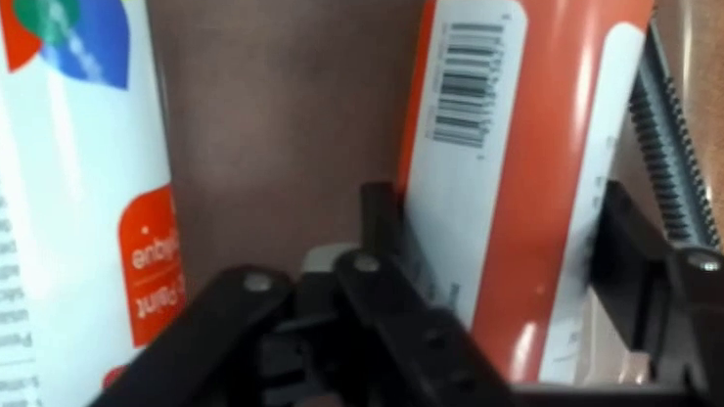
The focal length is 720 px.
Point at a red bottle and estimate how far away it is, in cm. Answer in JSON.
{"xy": [550, 78], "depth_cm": 13.7}
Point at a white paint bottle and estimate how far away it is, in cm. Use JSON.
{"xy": [3, 177], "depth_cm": 13.6}
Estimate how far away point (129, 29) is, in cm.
14.5
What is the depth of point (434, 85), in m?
0.149
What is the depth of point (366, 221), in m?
0.147
